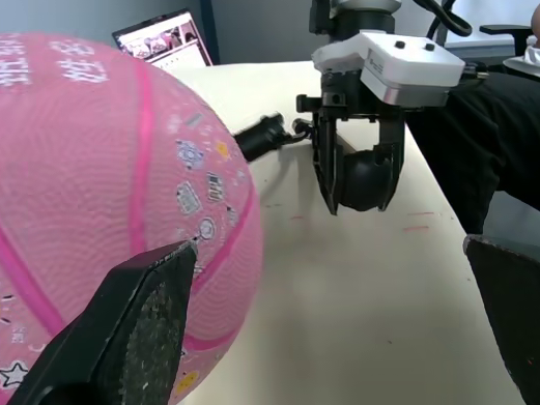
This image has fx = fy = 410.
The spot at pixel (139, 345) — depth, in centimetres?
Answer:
About 6.9 centimetres.
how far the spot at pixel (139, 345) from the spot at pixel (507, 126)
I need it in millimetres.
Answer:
About 912 millimetres.
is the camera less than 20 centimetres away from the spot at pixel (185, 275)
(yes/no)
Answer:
Yes.
